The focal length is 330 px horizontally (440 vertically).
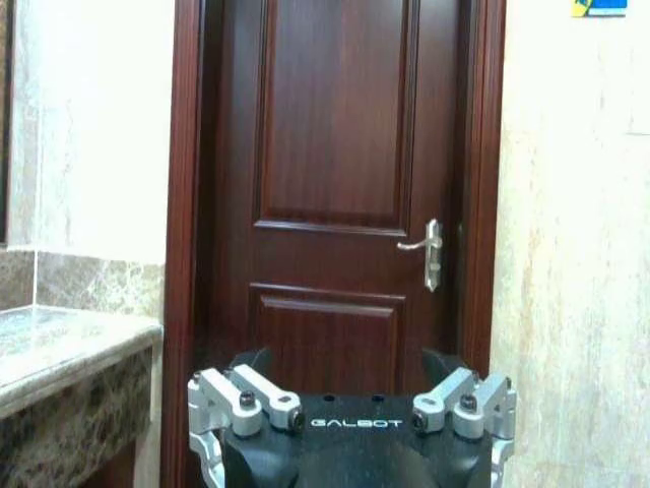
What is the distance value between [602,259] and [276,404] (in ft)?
3.12

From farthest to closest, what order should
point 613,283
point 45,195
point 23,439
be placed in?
point 45,195, point 613,283, point 23,439

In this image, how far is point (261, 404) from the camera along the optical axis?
0.14 metres

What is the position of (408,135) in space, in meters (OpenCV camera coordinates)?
(0.218, -0.235, 0.928)

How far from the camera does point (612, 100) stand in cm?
79.6

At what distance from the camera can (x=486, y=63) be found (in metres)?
0.80

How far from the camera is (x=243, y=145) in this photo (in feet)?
3.16

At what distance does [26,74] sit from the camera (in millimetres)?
900

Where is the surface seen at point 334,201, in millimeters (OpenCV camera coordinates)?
(11, -98, 945)

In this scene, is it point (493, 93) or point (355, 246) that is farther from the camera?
point (355, 246)

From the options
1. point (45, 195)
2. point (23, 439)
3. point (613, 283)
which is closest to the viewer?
point (23, 439)

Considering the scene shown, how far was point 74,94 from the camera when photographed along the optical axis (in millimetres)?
906

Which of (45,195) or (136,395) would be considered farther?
(45,195)

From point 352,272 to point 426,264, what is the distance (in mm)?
203

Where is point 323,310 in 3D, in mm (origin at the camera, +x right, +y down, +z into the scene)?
(-21, 134, 946)

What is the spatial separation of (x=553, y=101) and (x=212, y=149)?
0.89 metres

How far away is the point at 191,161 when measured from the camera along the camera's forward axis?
2.827 ft

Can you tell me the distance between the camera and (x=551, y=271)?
804mm

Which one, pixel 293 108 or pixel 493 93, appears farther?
pixel 293 108

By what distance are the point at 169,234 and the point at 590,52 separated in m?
1.10

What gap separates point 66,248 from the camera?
896 mm

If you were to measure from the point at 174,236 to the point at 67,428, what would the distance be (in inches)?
14.92

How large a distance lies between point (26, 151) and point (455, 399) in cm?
117.5
